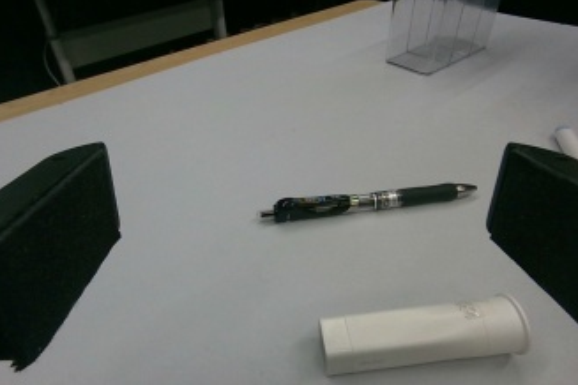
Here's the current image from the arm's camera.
(1) Tell me which of the short white tube seen at (419,332) and the black pen seen at (368,200) is more distant from the lens.
Solution: I think the black pen.
(2) The length of the short white tube seen at (419,332) is what?
Solution: Estimated 8.9 centimetres.
